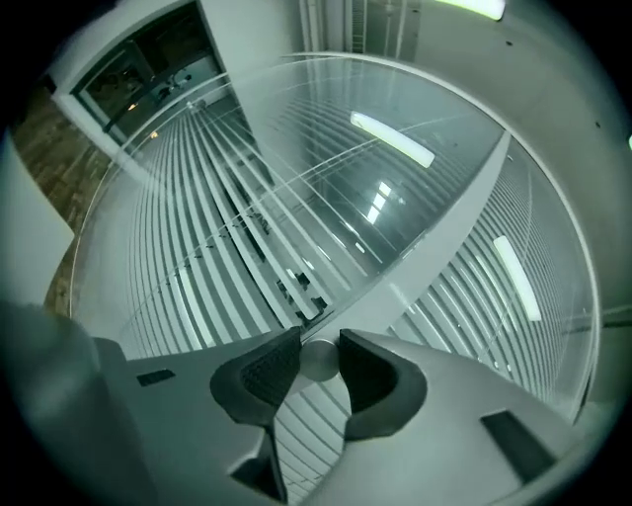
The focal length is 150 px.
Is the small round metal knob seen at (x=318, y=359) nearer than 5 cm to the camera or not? no
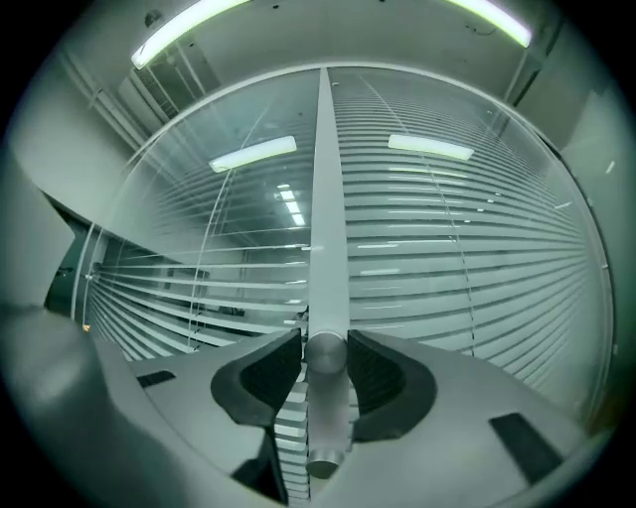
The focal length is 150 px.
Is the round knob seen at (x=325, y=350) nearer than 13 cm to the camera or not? yes
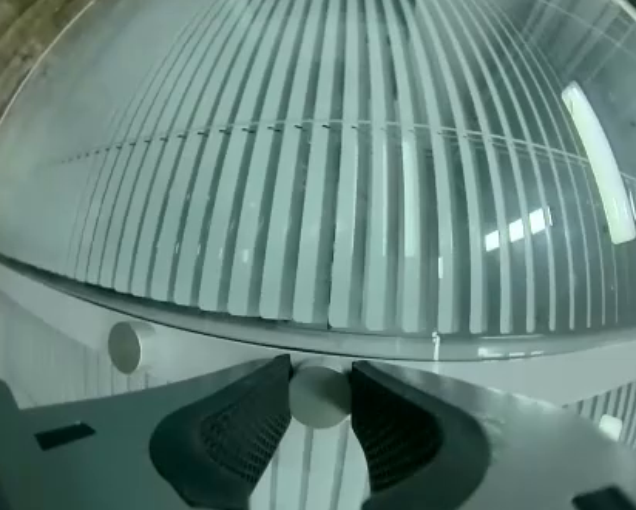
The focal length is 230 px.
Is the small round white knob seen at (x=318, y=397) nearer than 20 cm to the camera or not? yes
